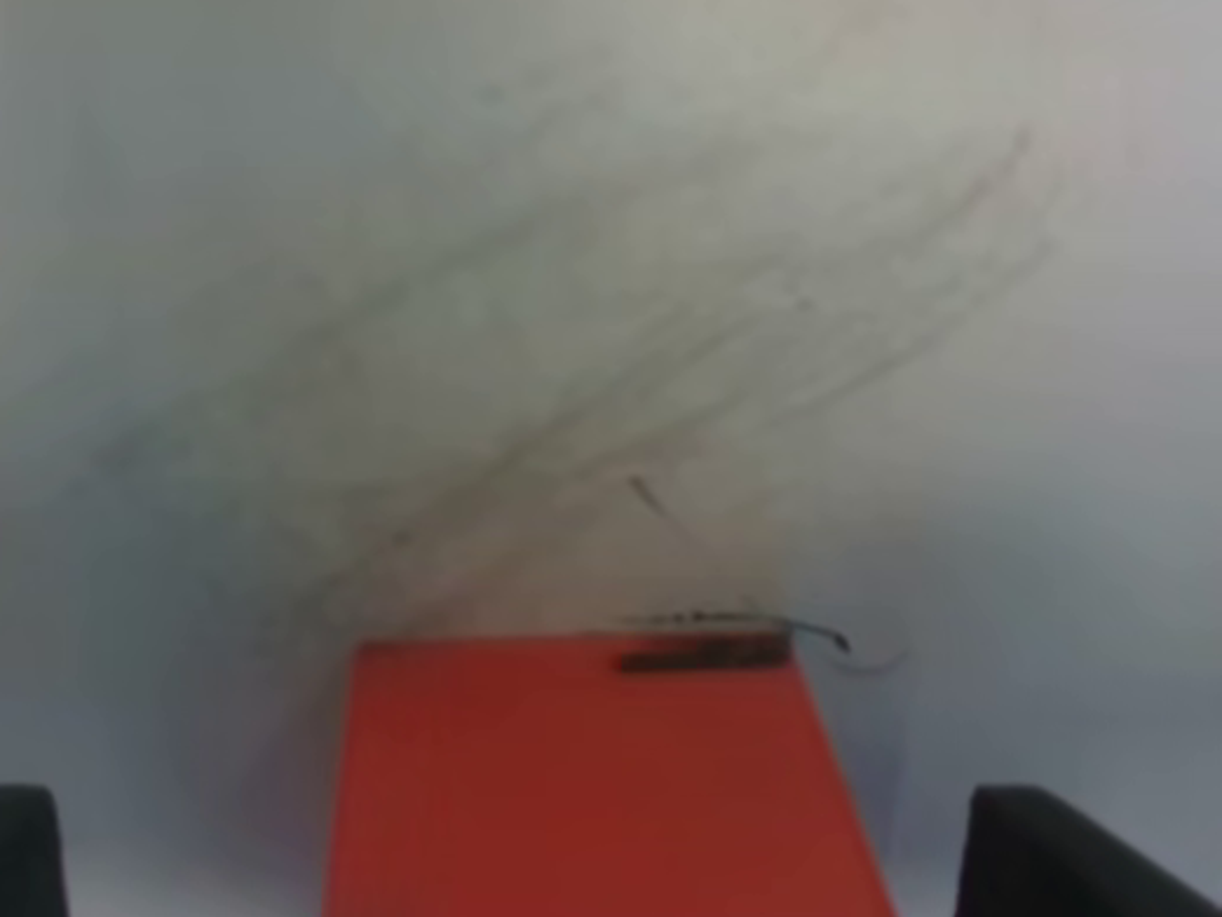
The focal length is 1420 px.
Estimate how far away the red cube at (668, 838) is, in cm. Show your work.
True size ~ 4.0 cm
Opposite edges: (334, 838), (864, 838)
Apparent size = 864 - 334 = 530 px
Depth = focal length * true size / apparent size = 1420 * 4.0 / 530 = 10.7 cm
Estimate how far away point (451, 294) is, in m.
0.116
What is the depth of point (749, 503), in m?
0.126
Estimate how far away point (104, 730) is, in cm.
13.4
